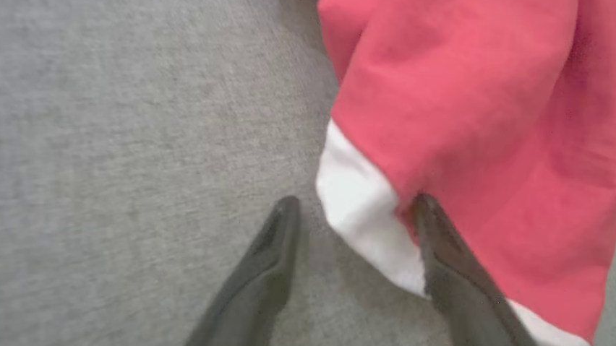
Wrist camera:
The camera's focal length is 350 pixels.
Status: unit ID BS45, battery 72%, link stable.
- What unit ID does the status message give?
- BS45.
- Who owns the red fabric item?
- I can't tell from the photo.
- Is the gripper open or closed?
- The gripper is open, with a gap between its two fingers.
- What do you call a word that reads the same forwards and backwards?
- It is called a palindrome.
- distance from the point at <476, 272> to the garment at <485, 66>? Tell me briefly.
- About 5.4 cm.
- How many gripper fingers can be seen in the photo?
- Two gripper fingers can be seen.
